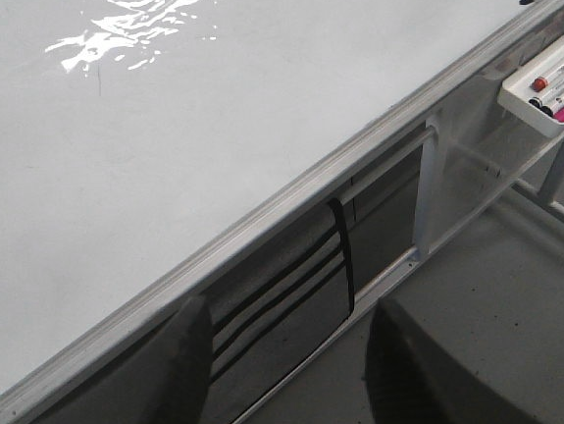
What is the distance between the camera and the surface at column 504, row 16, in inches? around 15.7in
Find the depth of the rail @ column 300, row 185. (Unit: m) around 0.353m
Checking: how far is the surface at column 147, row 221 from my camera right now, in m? around 0.312m
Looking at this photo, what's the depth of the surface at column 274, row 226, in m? around 0.348m
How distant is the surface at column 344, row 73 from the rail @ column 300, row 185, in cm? around 8.7cm
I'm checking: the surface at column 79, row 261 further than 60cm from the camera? no
